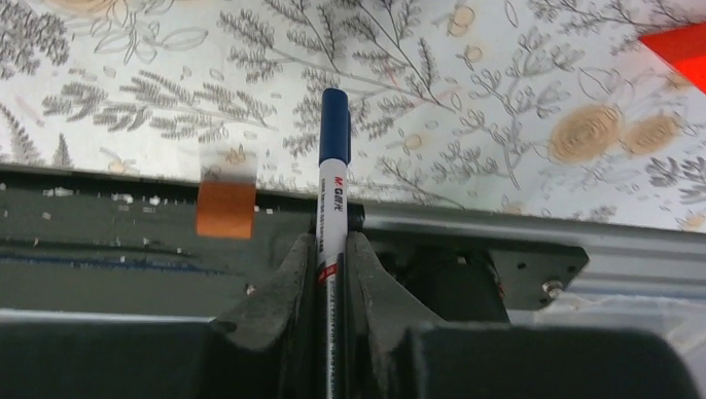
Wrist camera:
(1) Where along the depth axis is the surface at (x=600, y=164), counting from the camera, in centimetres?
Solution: approx. 26.9 cm
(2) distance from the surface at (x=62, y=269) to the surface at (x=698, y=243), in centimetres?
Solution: approx. 44.6 cm
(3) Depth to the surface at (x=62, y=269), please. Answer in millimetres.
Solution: approx. 281 mm
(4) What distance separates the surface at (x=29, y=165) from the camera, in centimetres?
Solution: approx. 22.6 cm
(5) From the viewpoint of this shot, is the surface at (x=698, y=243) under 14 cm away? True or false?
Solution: false
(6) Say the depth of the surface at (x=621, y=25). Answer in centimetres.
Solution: approx. 20.8 cm
